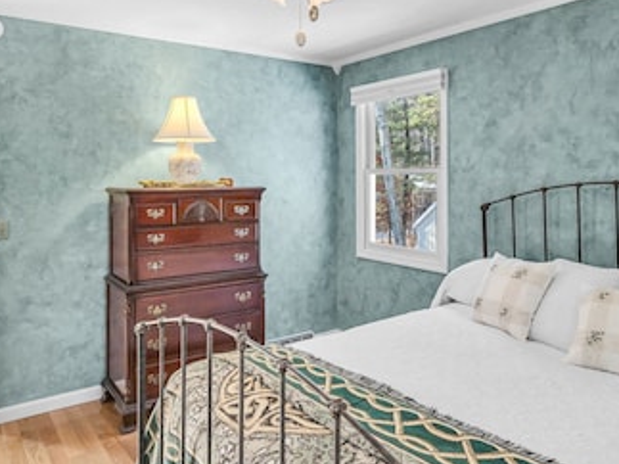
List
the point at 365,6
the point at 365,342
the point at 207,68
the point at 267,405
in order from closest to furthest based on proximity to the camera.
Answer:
the point at 267,405
the point at 365,342
the point at 365,6
the point at 207,68

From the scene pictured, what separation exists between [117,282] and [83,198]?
603 millimetres

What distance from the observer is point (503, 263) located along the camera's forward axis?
290 centimetres

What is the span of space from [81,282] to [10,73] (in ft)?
4.43

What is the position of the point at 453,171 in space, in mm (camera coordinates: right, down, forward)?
(994, -420, 3746)

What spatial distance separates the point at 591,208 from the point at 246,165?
240 cm

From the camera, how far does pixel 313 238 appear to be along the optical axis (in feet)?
15.1

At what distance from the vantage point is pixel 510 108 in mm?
3338

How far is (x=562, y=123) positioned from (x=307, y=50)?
6.62ft

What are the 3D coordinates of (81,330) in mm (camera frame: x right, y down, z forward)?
(-1481, 637, 3592)

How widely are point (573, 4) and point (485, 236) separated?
4.70 ft

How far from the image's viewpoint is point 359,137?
4455 mm

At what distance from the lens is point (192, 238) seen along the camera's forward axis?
3501 millimetres

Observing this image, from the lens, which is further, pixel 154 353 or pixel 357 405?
pixel 154 353

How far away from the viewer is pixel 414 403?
6.28 feet

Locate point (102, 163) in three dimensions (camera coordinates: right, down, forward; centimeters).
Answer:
(-136, -45, 360)

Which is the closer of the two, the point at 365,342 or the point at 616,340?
the point at 616,340

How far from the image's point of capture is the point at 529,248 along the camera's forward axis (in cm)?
331

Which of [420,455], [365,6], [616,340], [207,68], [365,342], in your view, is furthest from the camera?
[207,68]

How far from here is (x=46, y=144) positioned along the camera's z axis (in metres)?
3.39

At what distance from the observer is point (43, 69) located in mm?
3349

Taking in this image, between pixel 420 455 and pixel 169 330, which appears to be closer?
pixel 420 455

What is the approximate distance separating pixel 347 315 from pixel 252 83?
2.06 metres
